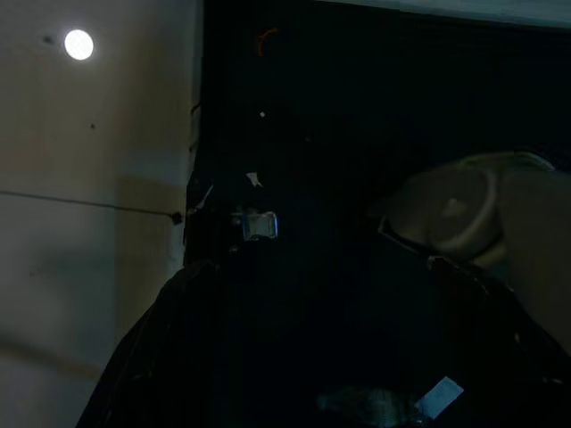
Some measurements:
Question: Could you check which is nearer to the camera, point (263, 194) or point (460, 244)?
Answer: point (460, 244)

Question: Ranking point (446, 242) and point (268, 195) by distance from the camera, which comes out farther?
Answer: point (268, 195)

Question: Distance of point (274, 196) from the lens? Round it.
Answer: 51 cm

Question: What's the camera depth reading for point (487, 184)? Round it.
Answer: 23 cm

